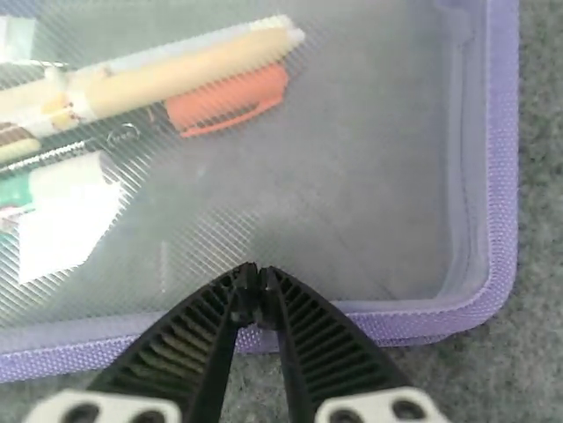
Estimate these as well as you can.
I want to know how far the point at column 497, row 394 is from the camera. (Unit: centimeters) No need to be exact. The point at column 497, row 394 lies at roughly 13 cm from the camera.
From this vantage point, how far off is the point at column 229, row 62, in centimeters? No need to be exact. The z-distance from the camera to the point at column 229, row 62 is 14 cm.
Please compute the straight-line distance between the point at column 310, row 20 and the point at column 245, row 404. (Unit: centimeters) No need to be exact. distance from the point at column 310, row 20 to the point at column 245, row 404 is roughly 14 cm
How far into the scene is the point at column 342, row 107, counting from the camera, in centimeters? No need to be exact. The depth of the point at column 342, row 107 is 14 cm.
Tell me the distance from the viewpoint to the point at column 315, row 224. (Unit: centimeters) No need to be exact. The point at column 315, row 224 lies at roughly 14 cm from the camera.
